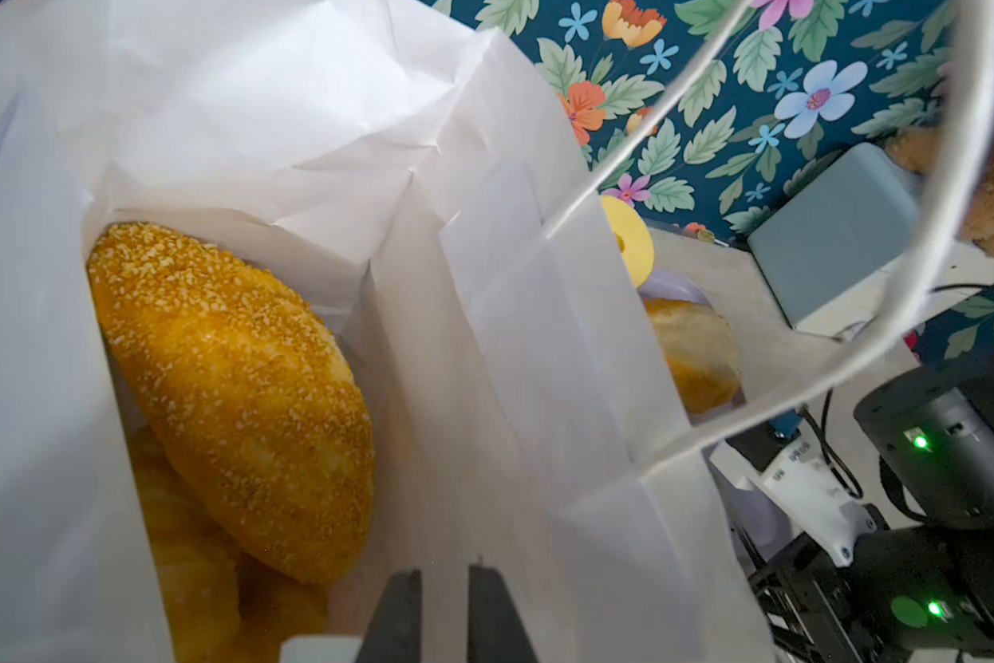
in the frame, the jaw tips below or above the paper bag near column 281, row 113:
below
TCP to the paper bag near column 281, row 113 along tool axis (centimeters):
12.6
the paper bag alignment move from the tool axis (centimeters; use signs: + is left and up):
5.8, 5.7
